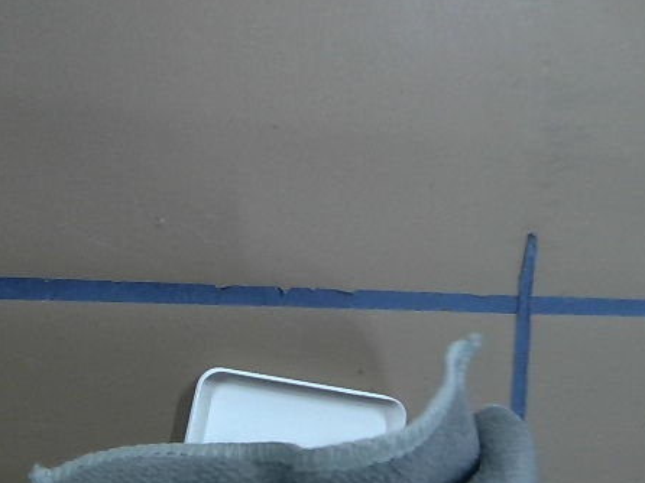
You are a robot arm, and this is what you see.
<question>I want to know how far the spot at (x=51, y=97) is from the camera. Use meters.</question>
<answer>0.294 meters.</answer>
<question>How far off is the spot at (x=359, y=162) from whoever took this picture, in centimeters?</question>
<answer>33.8 centimeters.</answer>
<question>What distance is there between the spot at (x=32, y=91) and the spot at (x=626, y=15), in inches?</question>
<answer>12.4 inches.</answer>
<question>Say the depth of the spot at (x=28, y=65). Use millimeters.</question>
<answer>291 millimeters.</answer>
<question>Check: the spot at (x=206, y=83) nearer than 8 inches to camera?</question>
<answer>No.</answer>
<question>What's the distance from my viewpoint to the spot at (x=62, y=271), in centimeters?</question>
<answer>29.5 centimeters.</answer>
